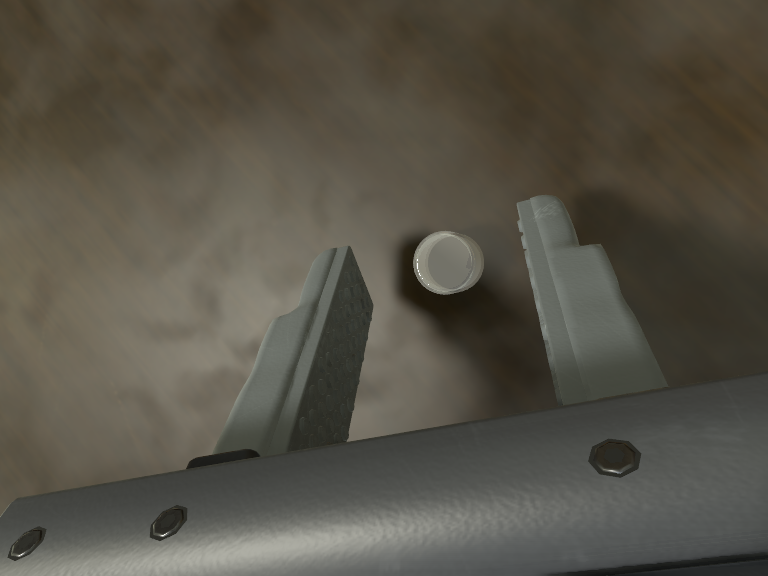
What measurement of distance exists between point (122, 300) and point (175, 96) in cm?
7.2

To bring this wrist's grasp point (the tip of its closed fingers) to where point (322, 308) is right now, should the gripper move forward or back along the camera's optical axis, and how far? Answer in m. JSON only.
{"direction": "back", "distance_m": 0.025}

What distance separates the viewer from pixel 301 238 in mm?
192

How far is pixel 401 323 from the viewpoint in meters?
0.185

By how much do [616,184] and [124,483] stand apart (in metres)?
0.145

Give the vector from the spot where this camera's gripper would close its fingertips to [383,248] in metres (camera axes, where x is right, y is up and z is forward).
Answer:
(-0.015, 0.004, 0.030)

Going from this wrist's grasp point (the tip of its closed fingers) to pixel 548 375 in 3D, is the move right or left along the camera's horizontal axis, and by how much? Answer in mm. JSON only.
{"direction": "right", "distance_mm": 34}

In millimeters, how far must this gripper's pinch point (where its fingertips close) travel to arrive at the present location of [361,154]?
50

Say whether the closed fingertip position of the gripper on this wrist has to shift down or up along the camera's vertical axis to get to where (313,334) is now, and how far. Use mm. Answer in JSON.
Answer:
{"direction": "down", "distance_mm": 18}

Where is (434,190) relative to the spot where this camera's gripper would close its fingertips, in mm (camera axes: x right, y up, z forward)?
(1, 21, 26)

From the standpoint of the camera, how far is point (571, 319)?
0.098 m

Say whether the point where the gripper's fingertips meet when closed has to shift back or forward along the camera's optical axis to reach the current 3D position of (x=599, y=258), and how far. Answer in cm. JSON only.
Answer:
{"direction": "back", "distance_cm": 4.4}

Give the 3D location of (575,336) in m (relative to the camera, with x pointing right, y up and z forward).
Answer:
(0.030, -0.008, 0.094)

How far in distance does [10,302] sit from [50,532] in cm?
17.6

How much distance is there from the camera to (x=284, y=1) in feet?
0.624

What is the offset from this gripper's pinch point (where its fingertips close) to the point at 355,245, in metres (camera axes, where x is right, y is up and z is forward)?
(-0.024, 0.005, 0.033)

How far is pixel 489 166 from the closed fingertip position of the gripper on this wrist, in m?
0.039

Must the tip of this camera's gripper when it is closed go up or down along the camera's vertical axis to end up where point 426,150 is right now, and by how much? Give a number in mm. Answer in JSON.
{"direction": "up", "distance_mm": 34}

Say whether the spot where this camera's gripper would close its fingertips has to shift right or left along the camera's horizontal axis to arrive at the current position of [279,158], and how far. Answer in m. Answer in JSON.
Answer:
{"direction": "left", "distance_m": 0.048}

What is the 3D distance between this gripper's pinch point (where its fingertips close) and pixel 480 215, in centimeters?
3.0
